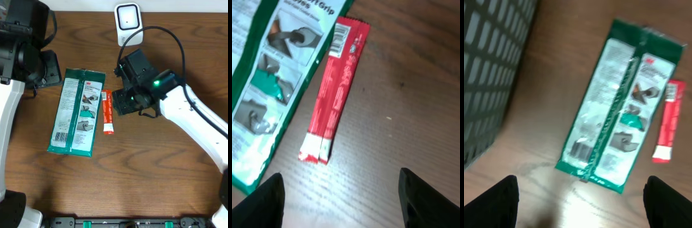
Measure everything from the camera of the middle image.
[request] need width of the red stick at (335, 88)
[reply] approx. 2.9 cm
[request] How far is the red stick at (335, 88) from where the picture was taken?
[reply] approx. 21.0 cm
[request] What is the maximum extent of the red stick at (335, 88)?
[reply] approx. 15.4 cm
